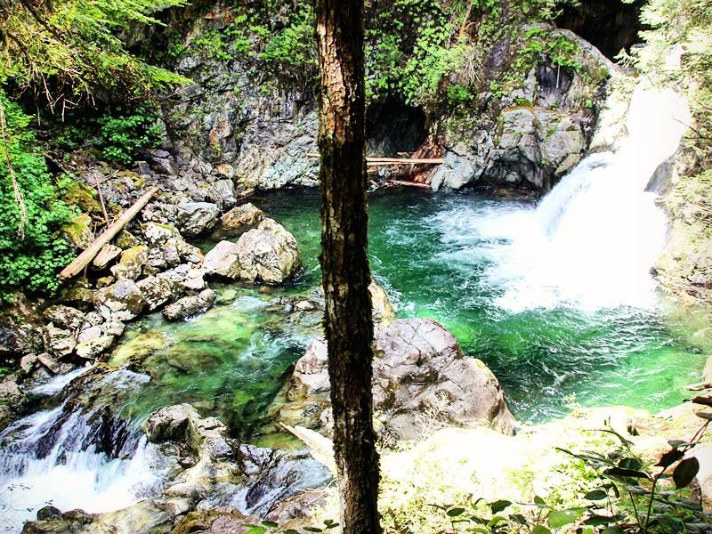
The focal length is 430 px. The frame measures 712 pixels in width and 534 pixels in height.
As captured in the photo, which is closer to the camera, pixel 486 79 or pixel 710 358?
pixel 710 358

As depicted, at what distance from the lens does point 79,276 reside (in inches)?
305

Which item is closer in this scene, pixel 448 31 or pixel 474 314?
pixel 474 314

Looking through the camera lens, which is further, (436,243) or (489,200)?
(489,200)

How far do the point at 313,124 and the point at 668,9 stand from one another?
400 inches

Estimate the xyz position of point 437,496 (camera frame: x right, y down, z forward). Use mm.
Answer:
(573, 1612, 3045)

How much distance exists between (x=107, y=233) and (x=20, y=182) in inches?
62.9

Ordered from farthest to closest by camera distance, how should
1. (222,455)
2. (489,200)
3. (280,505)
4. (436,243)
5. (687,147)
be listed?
1. (489,200)
2. (436,243)
3. (687,147)
4. (222,455)
5. (280,505)

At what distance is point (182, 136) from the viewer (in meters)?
13.0

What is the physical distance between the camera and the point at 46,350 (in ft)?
21.8

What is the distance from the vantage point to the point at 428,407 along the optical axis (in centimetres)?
504

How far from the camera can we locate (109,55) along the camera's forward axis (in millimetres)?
10102

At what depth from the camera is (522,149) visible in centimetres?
1243

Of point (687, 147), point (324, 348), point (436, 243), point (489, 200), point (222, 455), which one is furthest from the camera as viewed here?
point (489, 200)

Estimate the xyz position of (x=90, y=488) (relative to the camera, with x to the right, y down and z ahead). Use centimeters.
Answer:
(-306, 254, 498)

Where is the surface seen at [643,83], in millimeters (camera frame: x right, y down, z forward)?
(5098, -3254, 7664)

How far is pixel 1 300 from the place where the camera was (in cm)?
687

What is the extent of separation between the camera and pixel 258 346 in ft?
23.5

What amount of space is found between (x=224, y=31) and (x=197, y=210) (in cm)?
682

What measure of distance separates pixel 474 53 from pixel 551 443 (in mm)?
12868

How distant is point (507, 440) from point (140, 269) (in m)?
7.21

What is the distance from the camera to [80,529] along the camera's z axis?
4113 mm

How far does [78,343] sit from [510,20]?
557 inches
